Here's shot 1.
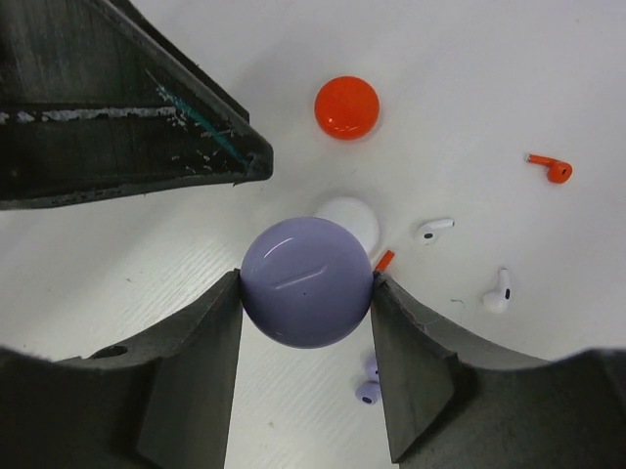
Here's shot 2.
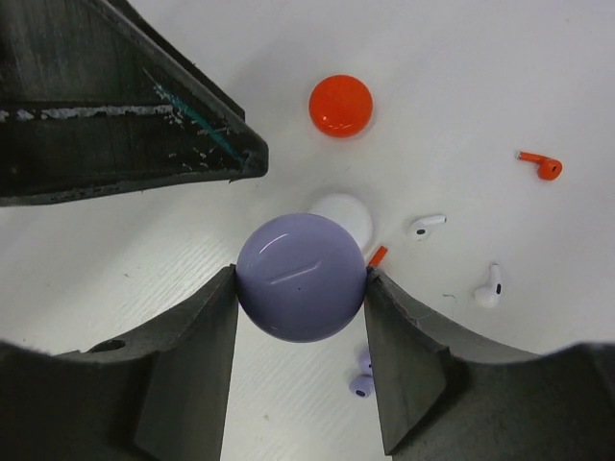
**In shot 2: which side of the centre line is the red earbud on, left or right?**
right

